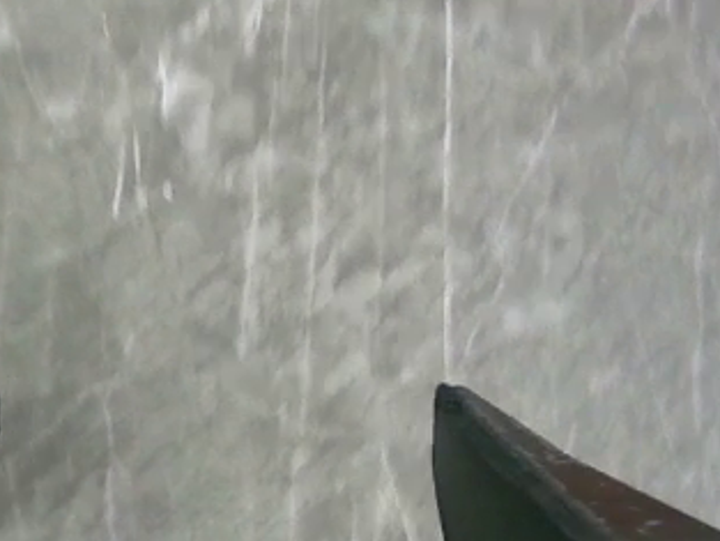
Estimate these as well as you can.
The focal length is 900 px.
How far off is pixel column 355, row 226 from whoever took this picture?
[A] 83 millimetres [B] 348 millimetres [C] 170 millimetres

B

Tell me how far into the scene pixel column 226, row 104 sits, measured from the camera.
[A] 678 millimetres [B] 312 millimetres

B

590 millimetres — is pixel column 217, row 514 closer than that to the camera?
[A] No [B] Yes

B

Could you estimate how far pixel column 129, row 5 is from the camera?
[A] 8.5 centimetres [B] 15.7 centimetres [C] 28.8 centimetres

C

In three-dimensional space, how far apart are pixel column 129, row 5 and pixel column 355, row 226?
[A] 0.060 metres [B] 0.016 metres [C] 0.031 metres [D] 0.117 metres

D

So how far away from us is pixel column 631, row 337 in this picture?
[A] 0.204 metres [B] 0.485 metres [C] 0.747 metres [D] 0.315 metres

B

